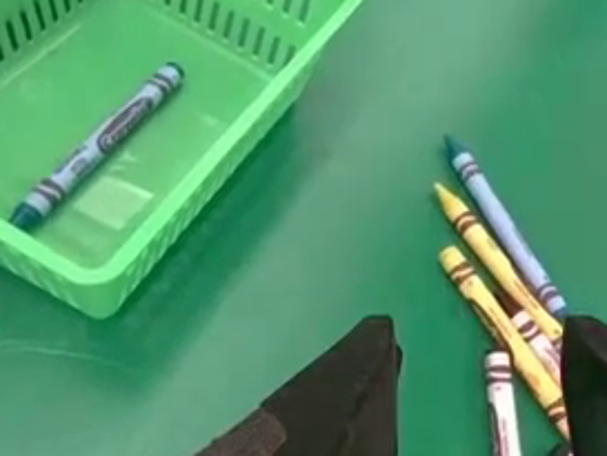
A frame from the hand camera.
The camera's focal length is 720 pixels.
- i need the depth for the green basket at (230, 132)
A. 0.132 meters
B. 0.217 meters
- B.
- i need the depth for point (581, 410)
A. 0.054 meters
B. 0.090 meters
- B.
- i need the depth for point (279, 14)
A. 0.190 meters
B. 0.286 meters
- B.
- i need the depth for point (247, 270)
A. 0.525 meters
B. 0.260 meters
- B.
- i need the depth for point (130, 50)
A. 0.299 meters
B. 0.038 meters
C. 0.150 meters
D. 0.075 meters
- A.
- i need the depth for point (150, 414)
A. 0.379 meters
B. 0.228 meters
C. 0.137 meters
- B.
